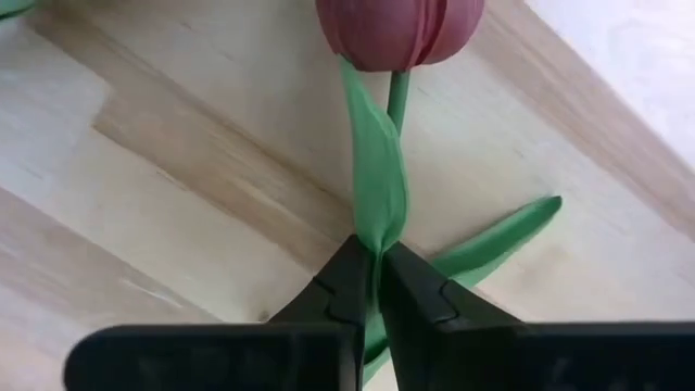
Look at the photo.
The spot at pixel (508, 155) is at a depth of 11.4 centimeters.
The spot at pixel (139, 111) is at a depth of 10.3 centimeters.
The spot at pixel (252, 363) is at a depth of 3.6 centimeters.
